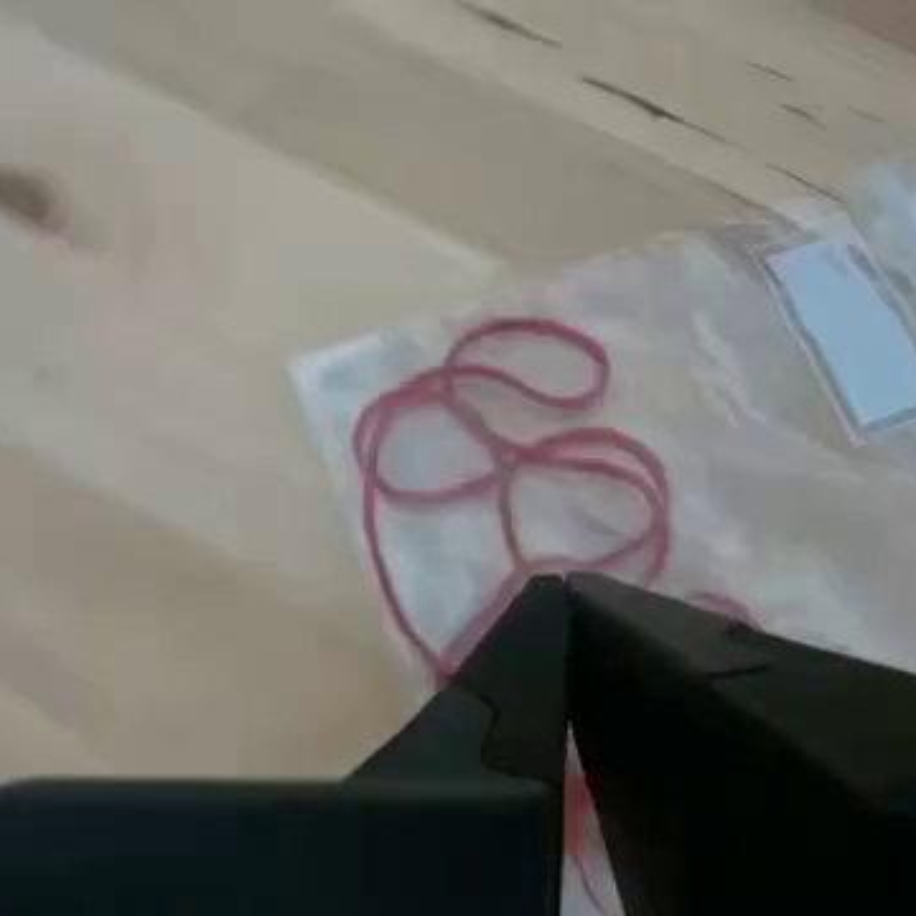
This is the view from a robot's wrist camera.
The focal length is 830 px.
The span of the white label along its longest direction is 0.048 meters.
From where the picture was taken, the white label is about 0.195 meters away.
